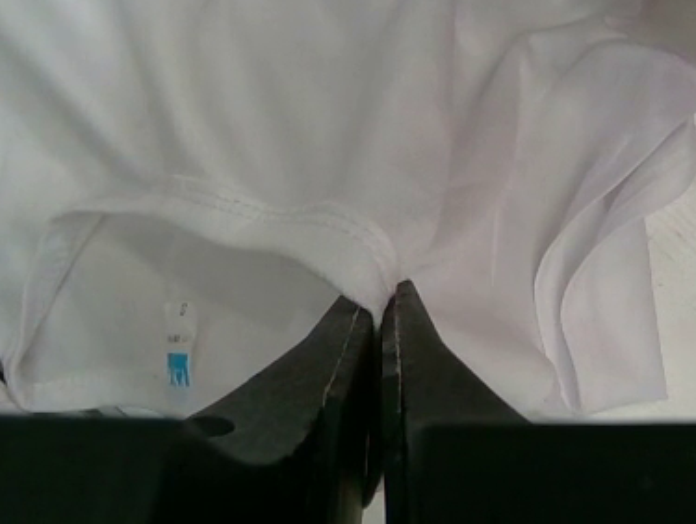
Estimate how far from the lens the spot at (509, 381) is.
Answer:
Roughly 259 mm
Estimate how far from the lens the spot at (396, 186) is.
Answer:
Roughly 261 mm
Estimate how far from the lens the spot at (385, 104) is.
Answer:
Roughly 269 mm
Estimate how far from the lens the spot at (314, 381) is.
Answer:
Roughly 93 mm
Estimate how far from the lens the spot at (112, 246) is.
Answer:
Roughly 284 mm
